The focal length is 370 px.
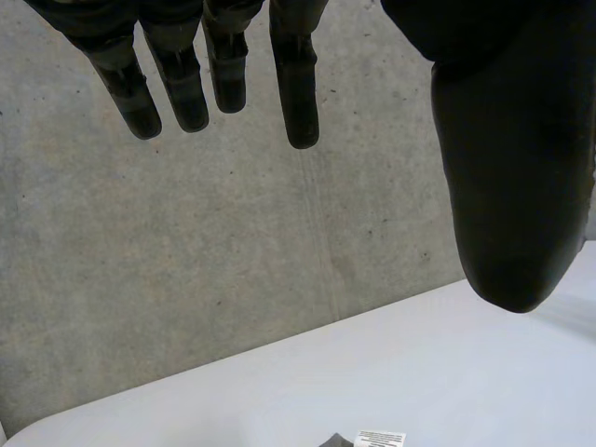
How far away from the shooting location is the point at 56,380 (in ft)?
1.90

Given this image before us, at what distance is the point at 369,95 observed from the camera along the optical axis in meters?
0.69

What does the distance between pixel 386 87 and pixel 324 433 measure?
1.943 feet

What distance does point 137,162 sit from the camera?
23.00 inches

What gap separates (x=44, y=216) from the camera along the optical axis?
55.5cm

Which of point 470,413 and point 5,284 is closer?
point 470,413

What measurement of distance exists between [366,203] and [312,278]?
0.583ft

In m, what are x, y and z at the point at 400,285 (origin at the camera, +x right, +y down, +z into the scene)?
(0.207, 0.120, 0.743)

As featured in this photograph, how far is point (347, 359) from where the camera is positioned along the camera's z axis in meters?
0.57

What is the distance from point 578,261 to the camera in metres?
0.76

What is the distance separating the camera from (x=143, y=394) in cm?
58.6

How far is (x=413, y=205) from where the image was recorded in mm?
734

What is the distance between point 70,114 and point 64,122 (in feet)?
0.05

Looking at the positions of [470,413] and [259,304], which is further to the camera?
[259,304]

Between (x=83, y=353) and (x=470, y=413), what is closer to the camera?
(x=470, y=413)

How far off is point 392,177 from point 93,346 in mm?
607

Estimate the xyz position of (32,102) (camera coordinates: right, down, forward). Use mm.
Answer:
(-395, -184, 537)
